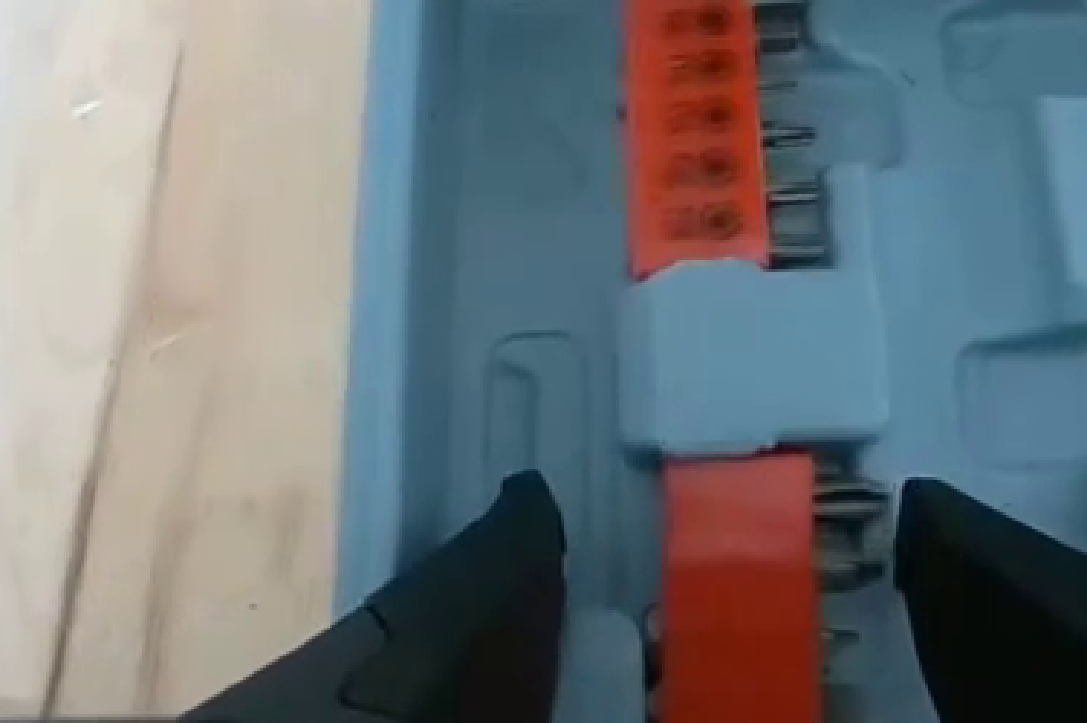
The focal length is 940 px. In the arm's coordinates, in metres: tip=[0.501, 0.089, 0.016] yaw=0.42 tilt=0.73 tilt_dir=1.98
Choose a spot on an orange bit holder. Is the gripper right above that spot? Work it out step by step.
Orange bit holder: pixel (709, 79)
Spot straight below the gripper: (749, 527)
Gap right in the picture ~ -0.005 m
Gap up in the picture ~ 0.054 m
Picture right, in the arm's axes = (cos(yaw), sin(yaw)) = (cos(0.42), sin(0.42)) = (0.913, 0.408)
Picture up, in the arm's axes = (-sin(yaw), cos(yaw)) = (-0.408, 0.913)
Move = gap right * picture right + gap up * picture up = -0.005 * (0.913, 0.408) + 0.054 * (-0.408, 0.913) = (-0.027, 0.047) m
New position = tip + move = (0.501, 0.089) + (-0.027, 0.047) = (0.474, 0.136) m
Length of the move = sqrt((-0.027)**2 + 0.047**2) = 0.054 m
Lined up (within 0.02 m)? 0.054 >= 0.02, so no
